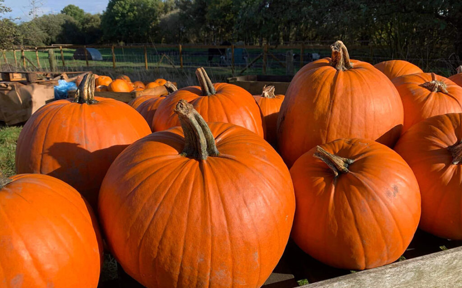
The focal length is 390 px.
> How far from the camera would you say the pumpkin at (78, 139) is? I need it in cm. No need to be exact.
85 cm
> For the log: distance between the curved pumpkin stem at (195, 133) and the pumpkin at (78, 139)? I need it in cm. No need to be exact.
31 cm
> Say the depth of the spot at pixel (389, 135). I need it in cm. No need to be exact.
98 cm
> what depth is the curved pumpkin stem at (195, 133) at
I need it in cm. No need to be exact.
71 cm
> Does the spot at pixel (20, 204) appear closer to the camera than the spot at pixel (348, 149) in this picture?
yes
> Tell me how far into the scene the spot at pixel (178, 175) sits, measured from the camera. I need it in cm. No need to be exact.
70 cm
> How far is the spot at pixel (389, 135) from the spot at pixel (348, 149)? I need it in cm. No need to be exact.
19 cm
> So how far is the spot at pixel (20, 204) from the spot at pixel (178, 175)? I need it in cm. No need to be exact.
26 cm
